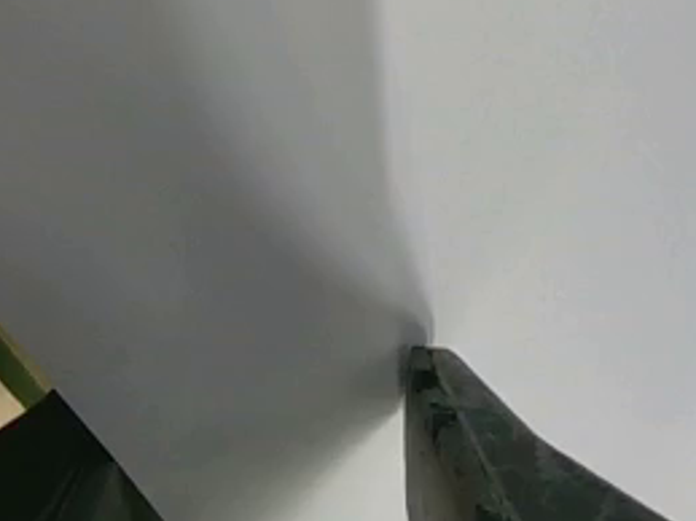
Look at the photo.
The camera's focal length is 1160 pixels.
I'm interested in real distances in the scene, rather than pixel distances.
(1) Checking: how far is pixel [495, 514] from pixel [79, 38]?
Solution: approx 6.6 cm
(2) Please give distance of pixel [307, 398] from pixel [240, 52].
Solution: It's about 6.2 cm.
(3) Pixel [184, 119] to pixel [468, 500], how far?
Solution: My estimate is 6.0 cm.
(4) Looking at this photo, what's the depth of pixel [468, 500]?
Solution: The depth is 9.2 cm.
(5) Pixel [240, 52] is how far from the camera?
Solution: It's roughly 13.0 cm from the lens.
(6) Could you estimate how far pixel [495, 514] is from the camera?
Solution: Maybe 8.8 cm.
